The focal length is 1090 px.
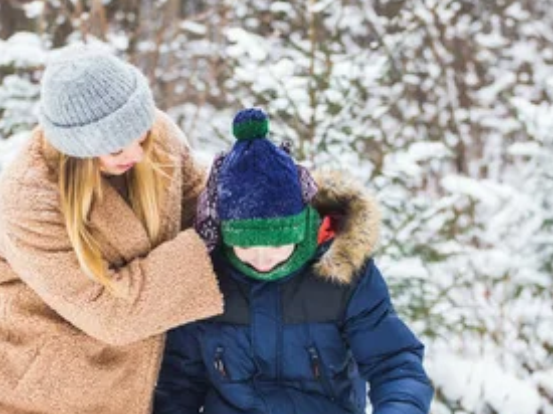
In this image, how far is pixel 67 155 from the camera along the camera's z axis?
2.33 metres

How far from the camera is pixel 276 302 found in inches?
93.6

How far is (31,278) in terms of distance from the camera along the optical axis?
228 cm

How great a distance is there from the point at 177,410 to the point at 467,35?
9763mm

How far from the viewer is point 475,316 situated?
6.23 metres

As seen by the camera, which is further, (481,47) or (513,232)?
(481,47)

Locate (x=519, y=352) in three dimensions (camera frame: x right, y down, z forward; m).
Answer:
(1.34, 0.81, 6.05)

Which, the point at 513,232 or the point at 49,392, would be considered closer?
the point at 49,392

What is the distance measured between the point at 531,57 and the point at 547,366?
7237 mm

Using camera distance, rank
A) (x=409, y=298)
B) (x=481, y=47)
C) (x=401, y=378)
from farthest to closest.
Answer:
1. (x=481, y=47)
2. (x=409, y=298)
3. (x=401, y=378)

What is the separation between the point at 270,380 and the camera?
94.5 inches

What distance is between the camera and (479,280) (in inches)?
240

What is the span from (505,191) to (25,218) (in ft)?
12.1

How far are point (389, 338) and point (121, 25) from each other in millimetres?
7558

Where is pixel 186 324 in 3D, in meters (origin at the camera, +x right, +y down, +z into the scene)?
(-0.21, 0.27, 2.48)

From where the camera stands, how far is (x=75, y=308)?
7.36ft

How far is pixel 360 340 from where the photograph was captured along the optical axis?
238 cm

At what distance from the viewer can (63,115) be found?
7.33ft

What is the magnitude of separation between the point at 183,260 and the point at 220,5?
21.3 feet

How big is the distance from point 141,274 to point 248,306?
263 millimetres

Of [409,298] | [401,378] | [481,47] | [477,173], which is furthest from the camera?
[481,47]

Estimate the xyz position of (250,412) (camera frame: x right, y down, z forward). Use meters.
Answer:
(-0.06, 0.46, 2.42)
